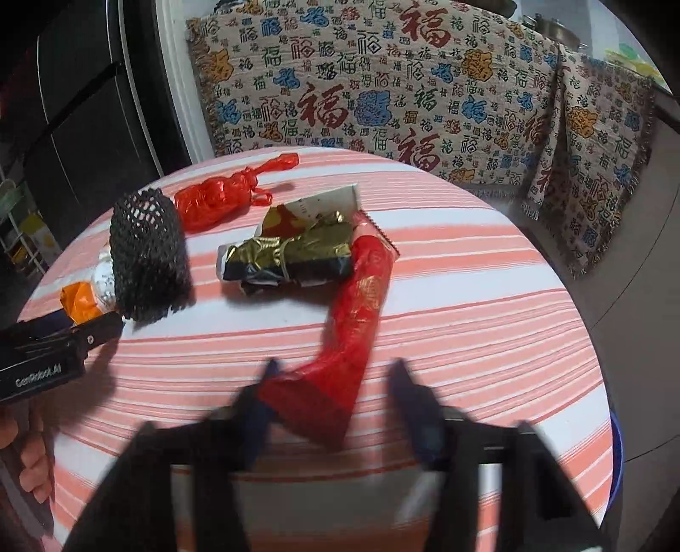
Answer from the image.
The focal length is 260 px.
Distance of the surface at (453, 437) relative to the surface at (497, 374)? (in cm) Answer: Roughly 7.1 centimeters in a straight line.
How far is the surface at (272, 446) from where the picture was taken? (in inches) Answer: 4.0 inches from the camera.
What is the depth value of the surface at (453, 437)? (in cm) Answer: Approximately 6.6 centimeters.
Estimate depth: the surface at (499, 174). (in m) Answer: I'd estimate 0.608 meters.
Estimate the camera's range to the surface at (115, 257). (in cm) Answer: Depth: 12.7 centimeters.
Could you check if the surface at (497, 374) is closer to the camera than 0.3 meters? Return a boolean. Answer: true
